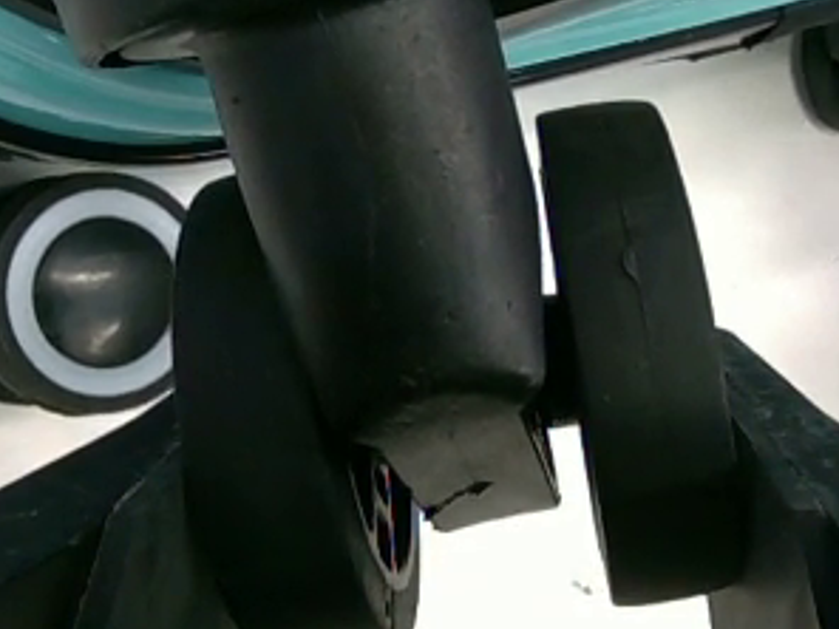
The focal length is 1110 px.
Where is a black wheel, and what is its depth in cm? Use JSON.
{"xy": [642, 364], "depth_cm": 9.9}
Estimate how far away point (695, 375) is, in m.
0.100
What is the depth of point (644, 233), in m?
0.104
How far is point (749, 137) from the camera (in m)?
0.436
